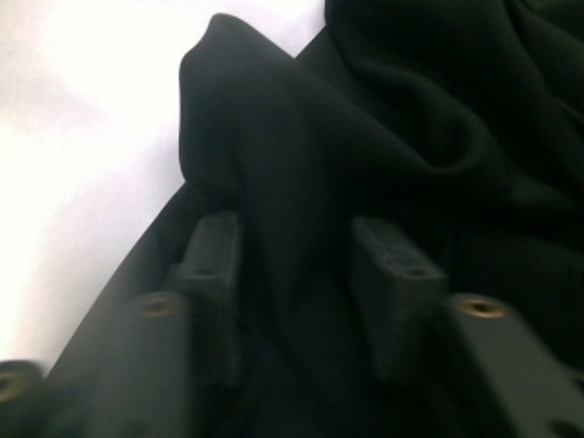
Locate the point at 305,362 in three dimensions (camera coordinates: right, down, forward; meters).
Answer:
(0.003, 0.032, 0.089)

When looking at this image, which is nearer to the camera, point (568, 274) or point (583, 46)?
point (568, 274)

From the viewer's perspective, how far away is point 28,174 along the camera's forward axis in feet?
0.40

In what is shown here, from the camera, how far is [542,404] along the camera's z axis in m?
0.05

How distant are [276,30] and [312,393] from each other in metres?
0.14

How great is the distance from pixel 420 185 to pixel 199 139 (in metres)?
0.06

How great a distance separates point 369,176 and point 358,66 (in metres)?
0.04

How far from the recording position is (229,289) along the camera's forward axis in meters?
0.07

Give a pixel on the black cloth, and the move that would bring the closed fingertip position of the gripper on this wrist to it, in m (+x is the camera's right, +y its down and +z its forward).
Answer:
[437,117], offset (0.040, -0.034, 0.000)

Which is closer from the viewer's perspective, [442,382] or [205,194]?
[442,382]

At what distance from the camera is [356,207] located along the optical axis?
0.357 ft

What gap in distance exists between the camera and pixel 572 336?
0.317ft

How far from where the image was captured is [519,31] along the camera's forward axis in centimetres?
13.4

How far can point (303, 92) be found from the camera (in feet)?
0.35

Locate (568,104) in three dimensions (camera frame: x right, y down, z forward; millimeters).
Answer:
(84, -35, 127)

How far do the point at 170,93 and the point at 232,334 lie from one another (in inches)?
3.99

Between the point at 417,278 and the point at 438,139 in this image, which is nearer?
the point at 417,278

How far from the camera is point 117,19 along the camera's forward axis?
0.16 metres
